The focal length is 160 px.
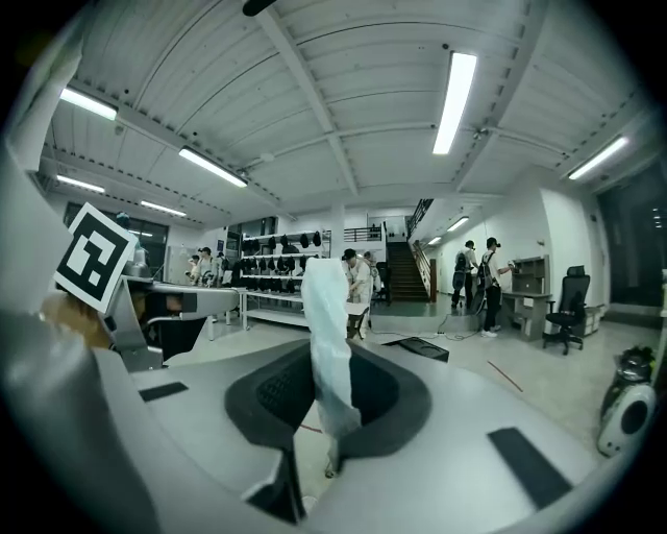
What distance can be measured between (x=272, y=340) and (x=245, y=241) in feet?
7.03

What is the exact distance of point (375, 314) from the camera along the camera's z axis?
9.592ft

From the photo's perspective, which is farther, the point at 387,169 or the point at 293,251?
the point at 293,251

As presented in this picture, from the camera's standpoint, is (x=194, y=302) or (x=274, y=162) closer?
(x=194, y=302)

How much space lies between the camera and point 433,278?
13.007ft

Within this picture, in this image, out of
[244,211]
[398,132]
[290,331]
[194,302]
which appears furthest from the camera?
[244,211]

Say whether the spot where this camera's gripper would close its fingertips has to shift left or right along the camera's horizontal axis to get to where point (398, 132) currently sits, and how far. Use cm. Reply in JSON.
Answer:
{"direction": "right", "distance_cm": 82.0}

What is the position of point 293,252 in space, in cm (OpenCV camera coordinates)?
(-75.1, -21.4, 284.2)

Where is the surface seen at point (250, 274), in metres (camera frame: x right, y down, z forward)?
(-1.764, 0.218, 3.093)

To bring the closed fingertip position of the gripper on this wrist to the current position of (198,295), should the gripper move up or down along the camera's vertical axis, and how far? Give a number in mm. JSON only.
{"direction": "up", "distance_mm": 23}

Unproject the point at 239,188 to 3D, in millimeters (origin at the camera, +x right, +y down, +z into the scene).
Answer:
(-1990, -1602, 2817)

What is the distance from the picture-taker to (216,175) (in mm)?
2274

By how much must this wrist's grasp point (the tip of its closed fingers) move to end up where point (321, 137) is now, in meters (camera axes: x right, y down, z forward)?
(-0.146, -1.611, 1.502)

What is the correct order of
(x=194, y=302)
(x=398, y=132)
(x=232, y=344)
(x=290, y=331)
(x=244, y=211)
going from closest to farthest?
1. (x=194, y=302)
2. (x=398, y=132)
3. (x=232, y=344)
4. (x=290, y=331)
5. (x=244, y=211)

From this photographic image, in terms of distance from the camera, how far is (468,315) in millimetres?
2276

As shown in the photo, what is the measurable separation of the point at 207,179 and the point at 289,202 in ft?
5.98

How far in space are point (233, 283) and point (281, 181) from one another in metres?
2.32

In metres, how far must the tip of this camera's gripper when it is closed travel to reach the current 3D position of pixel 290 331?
2.82

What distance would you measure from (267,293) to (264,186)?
2.16 m

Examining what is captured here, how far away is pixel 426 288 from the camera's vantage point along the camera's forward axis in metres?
4.28

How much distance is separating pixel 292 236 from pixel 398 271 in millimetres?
3450

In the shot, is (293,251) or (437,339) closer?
(437,339)

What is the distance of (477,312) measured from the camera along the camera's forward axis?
2.35 m

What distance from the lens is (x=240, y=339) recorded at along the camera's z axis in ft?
6.70

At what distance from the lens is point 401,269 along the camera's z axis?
4697mm

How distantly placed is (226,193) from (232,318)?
109.01 inches

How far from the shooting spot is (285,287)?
280.5 cm
